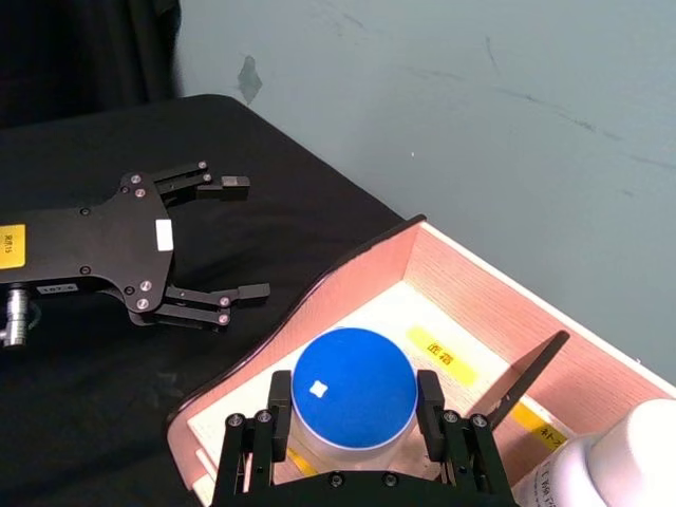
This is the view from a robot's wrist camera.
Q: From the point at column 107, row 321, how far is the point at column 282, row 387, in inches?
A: 10.4 in
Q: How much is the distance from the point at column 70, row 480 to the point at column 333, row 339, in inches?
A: 8.7 in
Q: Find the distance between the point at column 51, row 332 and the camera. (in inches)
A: 13.2 in
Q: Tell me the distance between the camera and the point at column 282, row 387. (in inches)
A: 5.9 in
